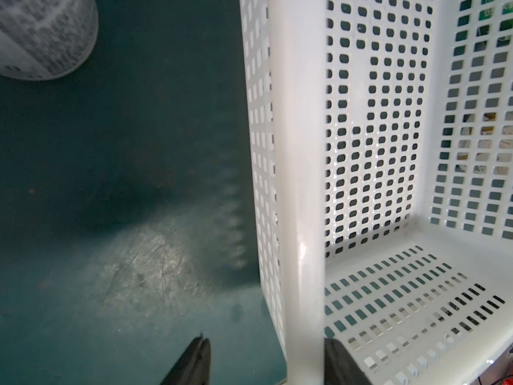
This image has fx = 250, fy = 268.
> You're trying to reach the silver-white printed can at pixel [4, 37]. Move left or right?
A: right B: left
B
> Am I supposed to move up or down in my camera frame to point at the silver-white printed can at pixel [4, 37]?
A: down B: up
B
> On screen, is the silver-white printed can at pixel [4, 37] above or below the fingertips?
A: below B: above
B
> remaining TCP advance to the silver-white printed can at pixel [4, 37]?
2.1 centimeters.
